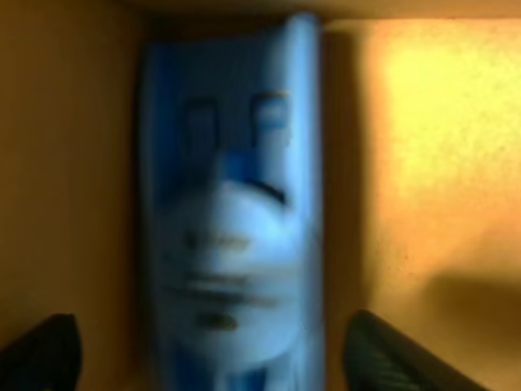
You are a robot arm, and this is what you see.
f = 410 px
Query: how far away is the box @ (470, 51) from the camera in this shot
(in centimeters)
Result: 11.4cm.
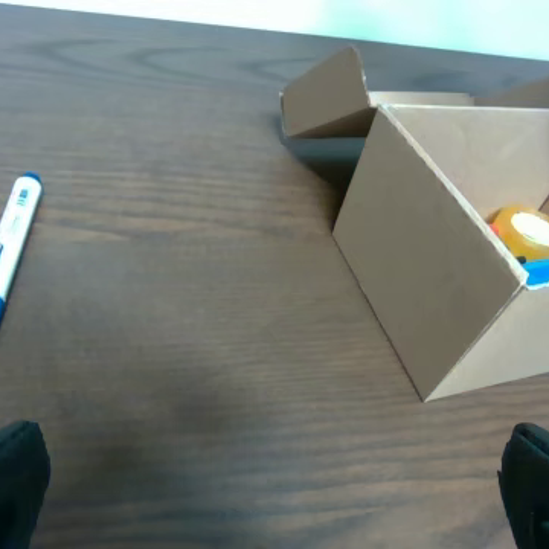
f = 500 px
Query: how far away is the box @ (458, 160) from the camera in this shot
(in centimeters)
Result: 34.3cm.
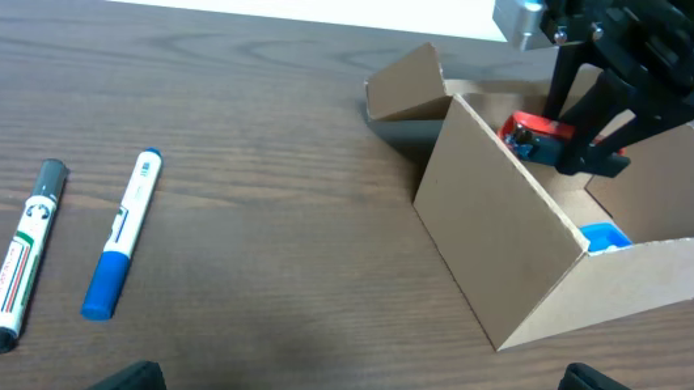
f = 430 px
Query: how far away is the box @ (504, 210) from the camera in this shot
(in centimeters)
Result: 23.7cm.
